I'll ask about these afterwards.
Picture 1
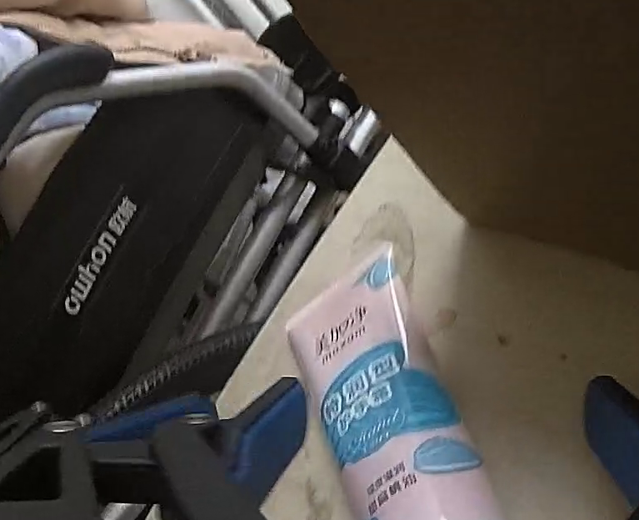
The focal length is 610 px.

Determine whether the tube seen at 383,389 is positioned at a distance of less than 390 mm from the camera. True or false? true
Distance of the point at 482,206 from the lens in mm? approximately 194 mm
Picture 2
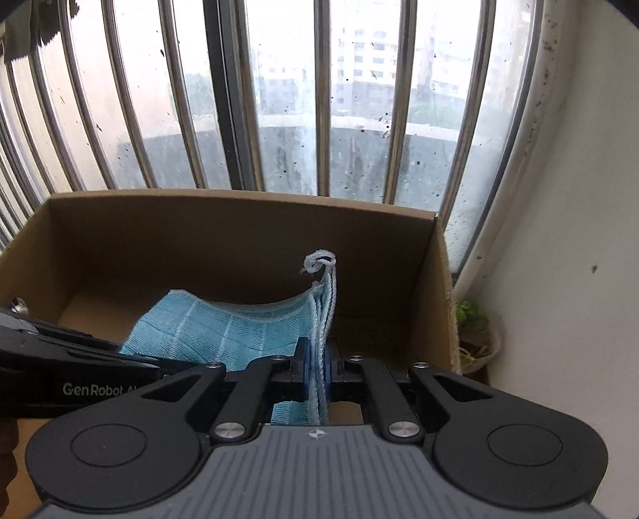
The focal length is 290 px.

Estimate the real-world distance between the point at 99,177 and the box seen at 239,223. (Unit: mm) approximately 595 mm
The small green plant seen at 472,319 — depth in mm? approximately 674 mm
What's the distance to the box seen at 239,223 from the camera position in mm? approximately 196 mm
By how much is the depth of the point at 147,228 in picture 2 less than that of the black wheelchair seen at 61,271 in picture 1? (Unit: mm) 181 mm
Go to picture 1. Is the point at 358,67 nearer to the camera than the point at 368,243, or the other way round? the point at 358,67
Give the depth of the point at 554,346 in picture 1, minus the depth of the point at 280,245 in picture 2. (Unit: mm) -35 mm
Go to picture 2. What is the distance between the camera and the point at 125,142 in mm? approximately 470 mm
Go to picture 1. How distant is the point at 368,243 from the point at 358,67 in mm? approximately 94 mm
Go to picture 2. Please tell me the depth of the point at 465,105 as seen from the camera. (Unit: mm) approximately 371 mm
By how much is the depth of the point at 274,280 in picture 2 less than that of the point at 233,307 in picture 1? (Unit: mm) 259 mm
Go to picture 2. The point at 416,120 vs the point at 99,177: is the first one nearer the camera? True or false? true
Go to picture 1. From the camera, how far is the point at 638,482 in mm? approximately 85 mm
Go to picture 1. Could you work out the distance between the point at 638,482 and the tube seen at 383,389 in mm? approximately 94 mm
